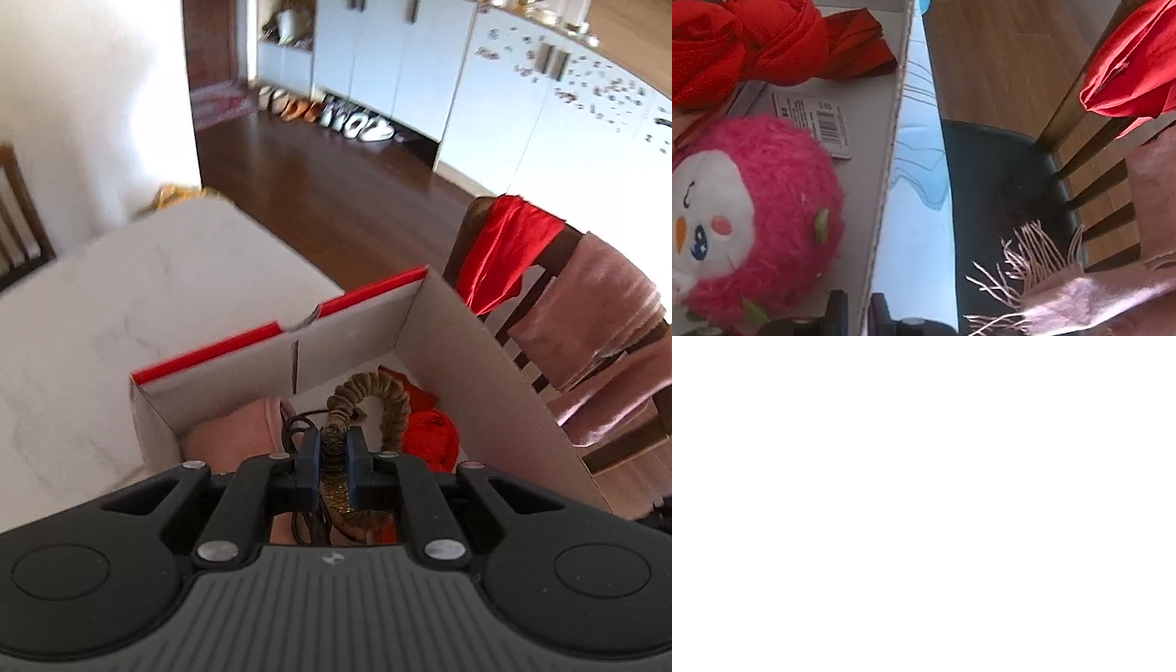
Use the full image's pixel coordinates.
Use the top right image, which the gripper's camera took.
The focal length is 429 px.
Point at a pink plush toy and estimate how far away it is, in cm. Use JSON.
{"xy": [748, 216], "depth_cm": 15.2}
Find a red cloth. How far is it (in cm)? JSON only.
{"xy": [708, 49], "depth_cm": 16.3}
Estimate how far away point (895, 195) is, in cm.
24.9
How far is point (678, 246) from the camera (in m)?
0.16
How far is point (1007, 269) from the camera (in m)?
0.55
